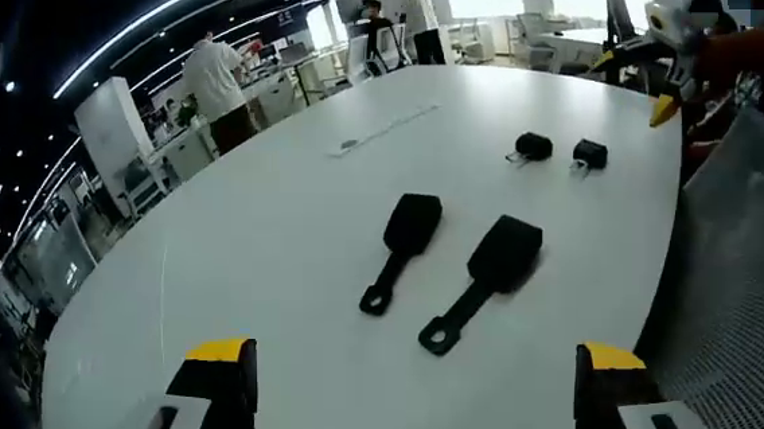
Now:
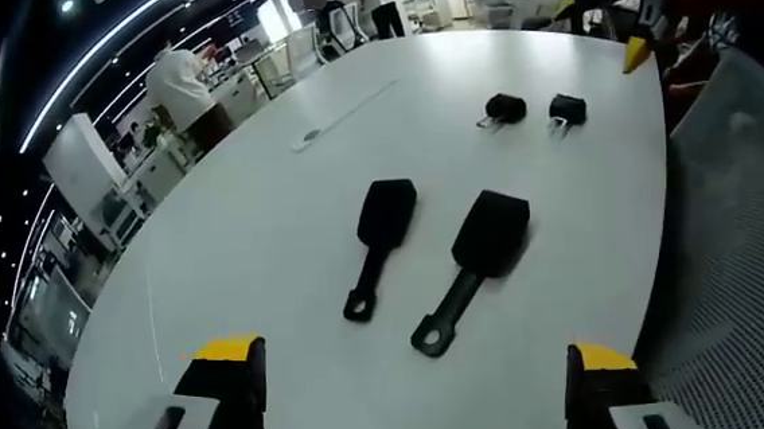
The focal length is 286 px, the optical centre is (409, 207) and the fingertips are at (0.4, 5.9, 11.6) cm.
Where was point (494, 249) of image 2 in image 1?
[506, 267]
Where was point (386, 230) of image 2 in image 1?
[410, 238]
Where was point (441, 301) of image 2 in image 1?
[451, 306]
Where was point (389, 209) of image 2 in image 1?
[415, 220]
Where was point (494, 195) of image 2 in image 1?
[512, 221]
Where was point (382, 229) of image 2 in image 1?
[406, 237]
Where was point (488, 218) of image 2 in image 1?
[504, 240]
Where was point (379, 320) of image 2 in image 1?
[392, 316]
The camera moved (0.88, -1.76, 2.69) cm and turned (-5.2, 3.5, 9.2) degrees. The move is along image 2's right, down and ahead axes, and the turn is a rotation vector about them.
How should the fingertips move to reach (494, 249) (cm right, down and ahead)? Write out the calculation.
Match in image 1: (506, 267)
Lens distortion: small
Without the rotation = (506, 267) rotated by (5.2, -3.5, -9.2) degrees = (492, 225)
Disparity in y = 225 - 249 = -24 px
Pixels from centre = 225 - 207 = 18 px
Depth = (focal length * move down - pixels from centre * move ahead) / disparity = (286 * (-1.76) - 18 * 2.69) / (-24) = (-503.36 - 48.42) / (-24) = -551.78 / (-24) = 23.0 cm
Right of the camera: about 7.1 cm
Down from the camera: about 3.5 cm
Offset = (right, down, depth) - fingertips = (7.1, 3.5, 23.0) - (0.4, 5.9, 11.6) = (6.7, -2.4, 11.4) cm
Between the fingers? no
